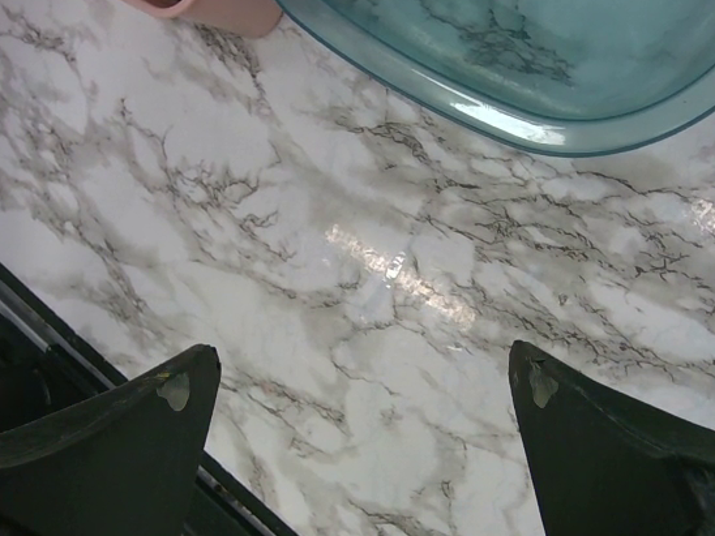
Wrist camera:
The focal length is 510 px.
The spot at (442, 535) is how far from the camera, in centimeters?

about 34.4 cm

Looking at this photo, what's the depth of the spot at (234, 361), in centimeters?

about 40.7 cm

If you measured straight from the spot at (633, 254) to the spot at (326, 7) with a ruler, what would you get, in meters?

about 0.202 m

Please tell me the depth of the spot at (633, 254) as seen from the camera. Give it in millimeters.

about 269 mm

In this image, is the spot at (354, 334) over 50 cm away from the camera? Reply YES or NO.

NO

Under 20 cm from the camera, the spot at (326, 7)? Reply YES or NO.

NO

